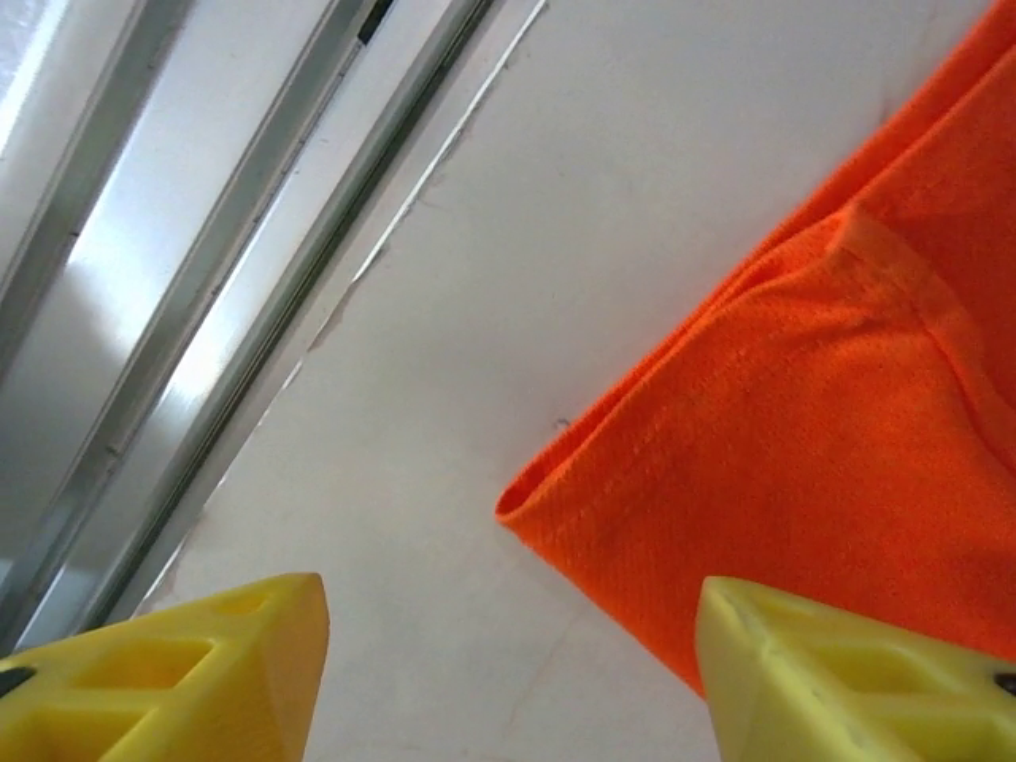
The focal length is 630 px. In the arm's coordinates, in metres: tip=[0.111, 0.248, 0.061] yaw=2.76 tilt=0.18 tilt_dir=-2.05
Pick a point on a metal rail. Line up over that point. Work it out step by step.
Metal rail: at (191, 286)
Spot straight below the gripper: (509, 481)
Gap right in the image ~ -0.065 m
Gap up in the image ~ 0.042 m
Image right, in the arm's axes = (cos(yaw), sin(yaw)) = (cos(2.76), sin(2.76)) = (-0.928, 0.372)
Image up, in the arm's axes = (-sin(yaw), cos(yaw)) = (-0.372, -0.928)
Move = gap right * image right + gap up * image up = -0.065 * (-0.928, 0.372) + 0.042 * (-0.372, -0.928) = (0.045, -0.063) m
New position = tip + move = (0.111, 0.248) + (0.045, -0.063) = (0.156, 0.185) m
Distance to move = sqrt(0.045**2 + (-0.063)**2) = 0.077 m
Lined up before the move (within 0.02 m)? 0.077 >= 0.02, so no
